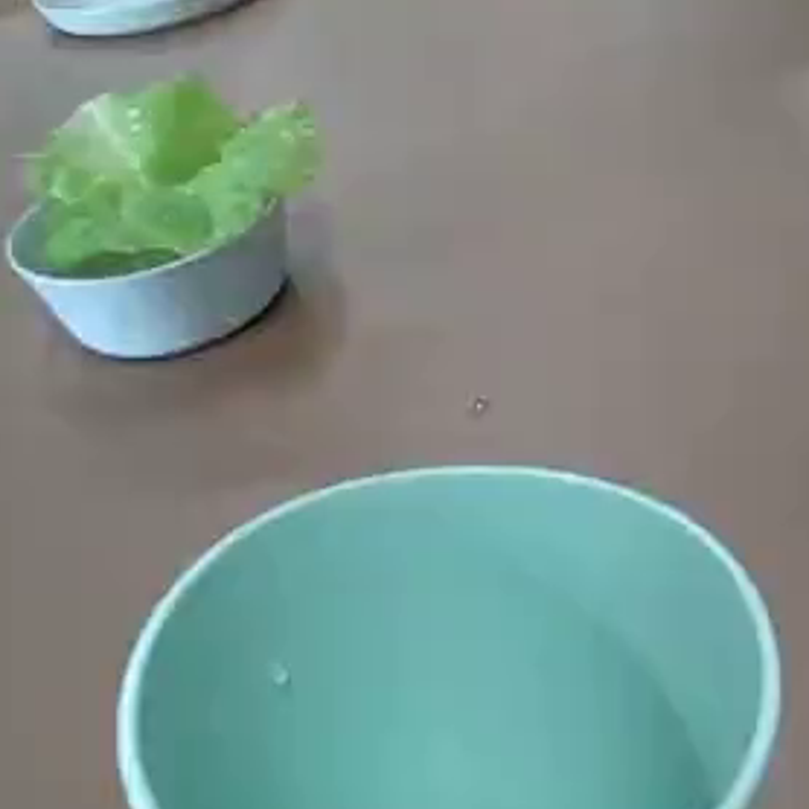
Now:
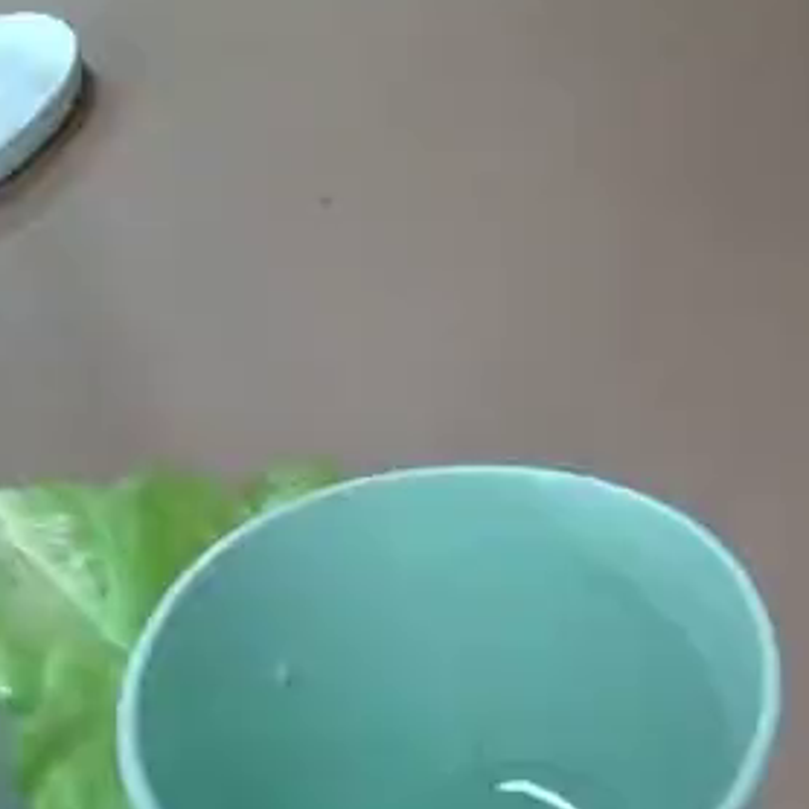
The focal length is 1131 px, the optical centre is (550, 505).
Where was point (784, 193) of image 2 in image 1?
[700, 84]
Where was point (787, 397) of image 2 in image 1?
[638, 176]
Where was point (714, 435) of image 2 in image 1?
[579, 188]
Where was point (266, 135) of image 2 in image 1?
[374, 19]
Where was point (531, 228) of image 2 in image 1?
[522, 82]
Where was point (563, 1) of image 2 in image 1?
out of view
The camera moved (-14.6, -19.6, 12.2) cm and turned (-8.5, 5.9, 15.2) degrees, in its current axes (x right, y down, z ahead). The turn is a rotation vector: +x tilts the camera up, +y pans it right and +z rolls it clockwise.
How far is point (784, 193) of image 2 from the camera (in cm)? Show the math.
In image 1: (700, 84)
Lens distortion: small
Corrected for the turn = (700, 84) rotated by (8.5, -5.9, -15.2) degrees = (444, -127)
Shift in x = 444 − 784 = -340 px
Pixels from centre = 444 − 550 = -106 px
Depth = (focal length × move right − pixels from centre × move ahead) / shift = (1131 × (-14.6) − (-106) × 12.2) / (-340) = (-16512.6 − (-1293.2)) / (-340) = -15219.4 / (-340) = 44.8 cm
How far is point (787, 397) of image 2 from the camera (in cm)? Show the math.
In image 1: (638, 176)
Lens distortion: small
Corrected for the turn = (638, 176) rotated by (8.5, -5.9, -15.2) degrees = (407, -11)
Shift in y = -11 − 397 = -408 px
Pixels from centre = -11 − 505 = -516 px
Depth = (focal length × move down − pixels from centre × move ahead) / shift = (1131 × (-19.6) − (-516) × 12.2) / (-408) = (-22167.6 − (-6295.2)) / (-408) = -15872.4 / (-408) = 38.9 cm
